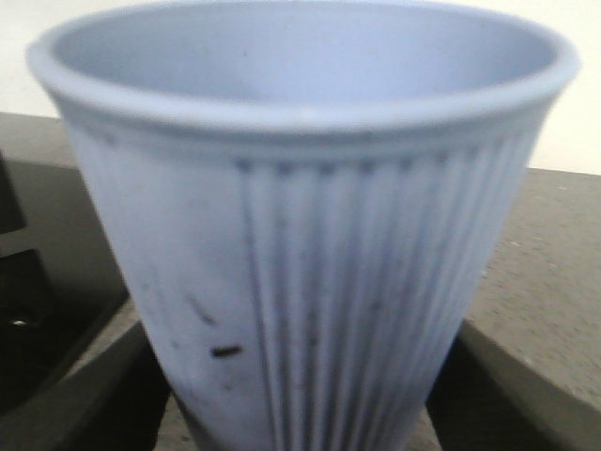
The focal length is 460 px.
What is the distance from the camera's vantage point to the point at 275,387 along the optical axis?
6.9 centimetres

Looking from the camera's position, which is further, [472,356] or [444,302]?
[472,356]

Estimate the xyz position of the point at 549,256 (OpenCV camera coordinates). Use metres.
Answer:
(0.148, 0.025, 0.279)

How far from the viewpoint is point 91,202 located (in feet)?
1.020

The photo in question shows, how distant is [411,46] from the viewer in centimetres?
9.7

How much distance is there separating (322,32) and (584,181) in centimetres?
33.6

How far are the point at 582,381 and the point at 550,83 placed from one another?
189mm

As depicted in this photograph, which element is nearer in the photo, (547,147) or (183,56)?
(183,56)

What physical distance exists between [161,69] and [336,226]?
59 millimetres

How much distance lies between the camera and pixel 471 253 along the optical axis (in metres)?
0.062

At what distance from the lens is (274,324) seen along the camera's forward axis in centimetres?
6.0

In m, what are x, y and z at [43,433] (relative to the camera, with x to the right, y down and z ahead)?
(-0.036, 0.030, 0.065)

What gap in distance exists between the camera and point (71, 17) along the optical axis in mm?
398

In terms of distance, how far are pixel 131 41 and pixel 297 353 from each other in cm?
6.3

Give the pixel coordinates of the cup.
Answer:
(310, 188)

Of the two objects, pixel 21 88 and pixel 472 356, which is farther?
pixel 21 88

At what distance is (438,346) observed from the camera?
0.075 meters

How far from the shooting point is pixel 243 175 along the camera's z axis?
0.154 feet
